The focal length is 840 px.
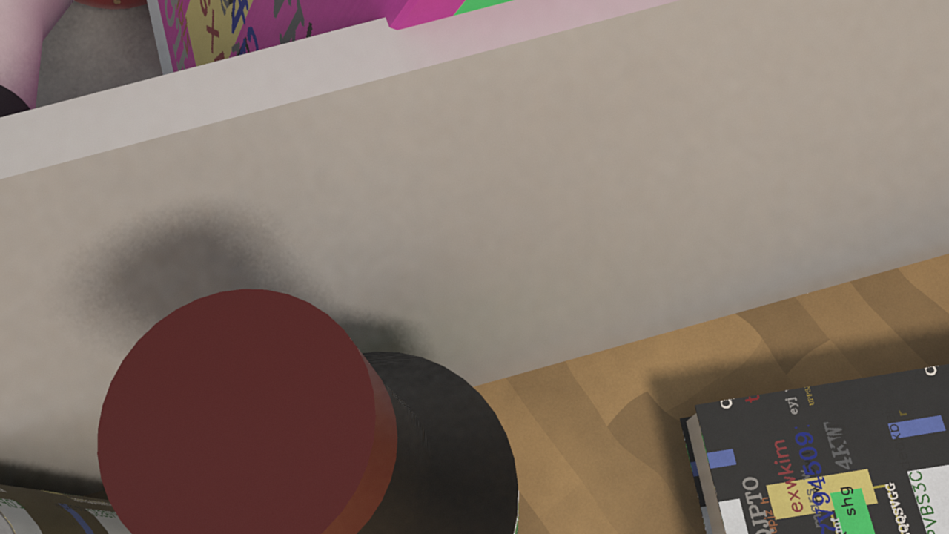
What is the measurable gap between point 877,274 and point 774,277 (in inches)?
2.68

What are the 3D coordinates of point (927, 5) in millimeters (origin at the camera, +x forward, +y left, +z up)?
(138, -74, 43)

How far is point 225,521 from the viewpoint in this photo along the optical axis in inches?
3.41

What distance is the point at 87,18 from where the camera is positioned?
0.39m

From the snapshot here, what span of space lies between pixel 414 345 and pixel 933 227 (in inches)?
7.06

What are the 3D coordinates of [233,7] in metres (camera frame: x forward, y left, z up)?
(0.177, 0.051, 0.055)

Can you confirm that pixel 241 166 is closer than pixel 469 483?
Yes

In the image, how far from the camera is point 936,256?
1.080ft

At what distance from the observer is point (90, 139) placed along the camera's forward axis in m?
0.12

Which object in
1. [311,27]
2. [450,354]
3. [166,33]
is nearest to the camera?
[311,27]

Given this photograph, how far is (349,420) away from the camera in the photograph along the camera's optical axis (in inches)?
3.51

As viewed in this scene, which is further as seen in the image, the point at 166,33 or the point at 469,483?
the point at 166,33

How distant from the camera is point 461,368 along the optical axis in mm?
289

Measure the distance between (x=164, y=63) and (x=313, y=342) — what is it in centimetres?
17.5

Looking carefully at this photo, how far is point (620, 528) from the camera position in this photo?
0.996ft

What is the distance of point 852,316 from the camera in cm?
32.5

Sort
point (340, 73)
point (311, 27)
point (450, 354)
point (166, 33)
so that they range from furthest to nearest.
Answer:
point (450, 354) > point (166, 33) > point (311, 27) > point (340, 73)

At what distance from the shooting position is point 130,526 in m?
0.09

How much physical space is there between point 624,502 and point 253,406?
0.789ft

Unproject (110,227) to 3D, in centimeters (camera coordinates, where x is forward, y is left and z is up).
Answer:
(13.4, 5.8, 0.6)

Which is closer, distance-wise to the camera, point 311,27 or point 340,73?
point 340,73

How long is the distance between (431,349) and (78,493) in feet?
0.51

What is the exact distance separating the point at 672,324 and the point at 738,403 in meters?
0.04
